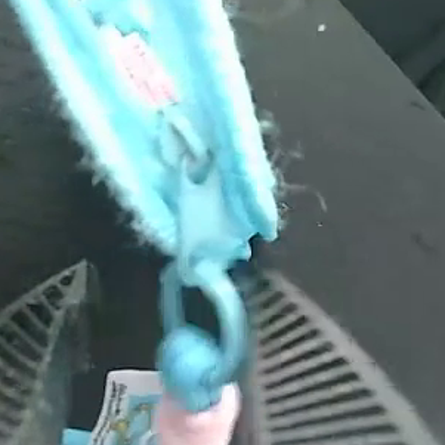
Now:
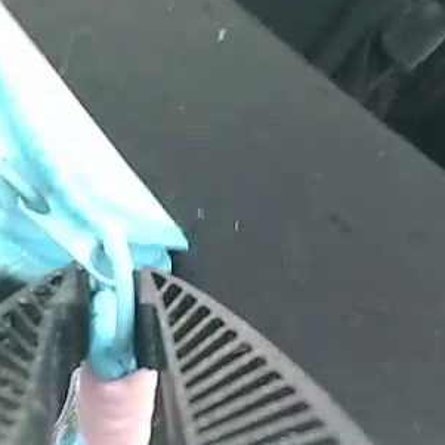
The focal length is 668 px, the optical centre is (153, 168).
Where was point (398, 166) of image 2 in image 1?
out of view
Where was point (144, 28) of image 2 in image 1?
[245, 6]
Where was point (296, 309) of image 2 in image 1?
[370, 325]
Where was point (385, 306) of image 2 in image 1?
out of view
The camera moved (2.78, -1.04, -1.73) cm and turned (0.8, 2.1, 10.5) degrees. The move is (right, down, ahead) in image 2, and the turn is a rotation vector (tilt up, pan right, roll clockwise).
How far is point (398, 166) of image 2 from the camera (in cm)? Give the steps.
In image 1: out of view, so can't triangulate
Estimated depth ~ 41.2 cm
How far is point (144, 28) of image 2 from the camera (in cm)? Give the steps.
In image 1: (245, 6)
Lens distortion: small
Without the rotation = (245, 6) rotated by (-0.8, -2.1, -10.5) degrees = (190, 5)
Disparity in x = 190 - 144 = 46 px
Pixels from centre = 190 - 153 = 37 px
Depth = (focal length * move right - pixels from centre * move ahead) / disparity = (668 * 2.78 - 37 * (-1.73)) / 46 = (1857.04 - (-64.01)) / 46 = 1921.05 / 46 = 41.8 cm
